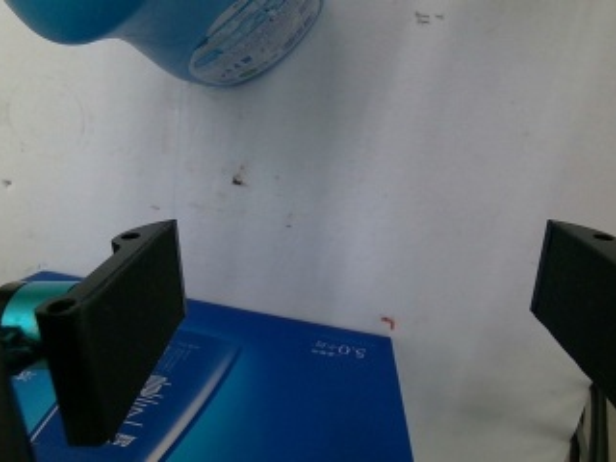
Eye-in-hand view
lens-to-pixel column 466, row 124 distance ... 0.242 meters
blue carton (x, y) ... column 282, row 391
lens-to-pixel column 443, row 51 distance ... 0.234 meters
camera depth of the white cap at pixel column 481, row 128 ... no white cap in view
